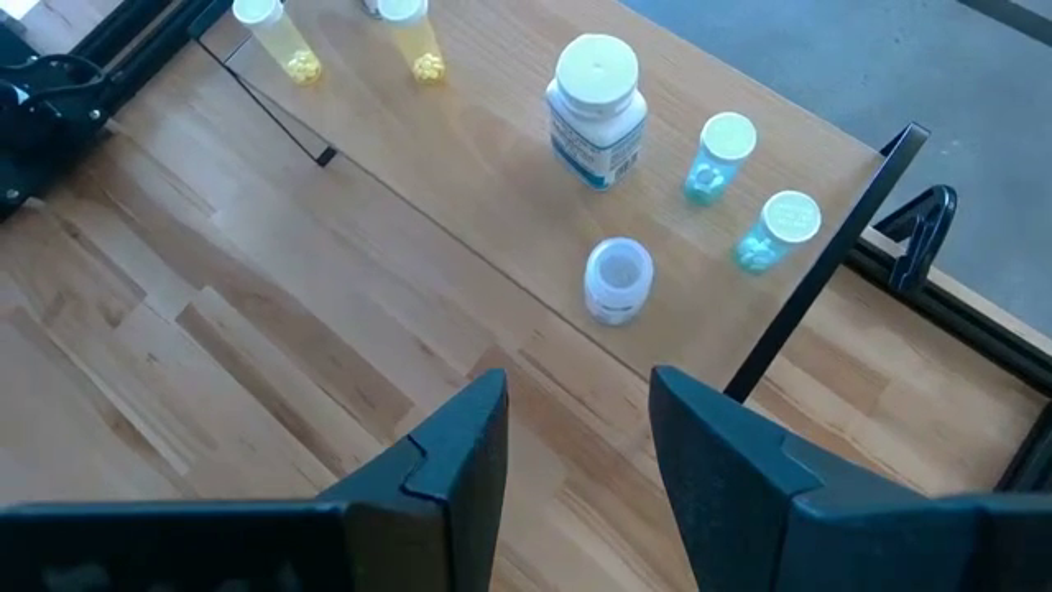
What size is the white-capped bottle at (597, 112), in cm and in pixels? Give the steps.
Physical size: about 8.7 cm
Edges: (589, 34), (606, 188)
Size in pixels = sqrt((606 - 589)^2 + (188 - 34)^2) = 155 px
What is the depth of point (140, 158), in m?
0.530
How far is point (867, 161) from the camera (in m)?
0.319
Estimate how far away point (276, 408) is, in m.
0.460
